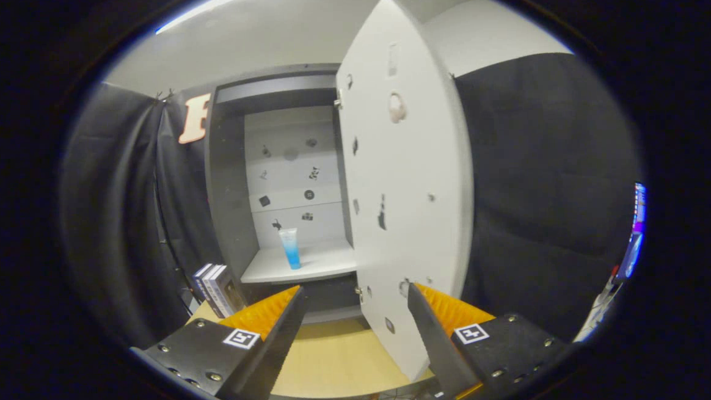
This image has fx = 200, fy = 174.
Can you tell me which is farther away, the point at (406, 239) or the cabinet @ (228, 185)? the cabinet @ (228, 185)
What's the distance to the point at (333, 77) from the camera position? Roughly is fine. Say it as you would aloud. forty-nine centimetres
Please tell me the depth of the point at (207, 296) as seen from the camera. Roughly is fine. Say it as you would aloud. fifty-three centimetres
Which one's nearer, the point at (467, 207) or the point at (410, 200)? the point at (467, 207)
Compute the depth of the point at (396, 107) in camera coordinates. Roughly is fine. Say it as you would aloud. twenty-one centimetres
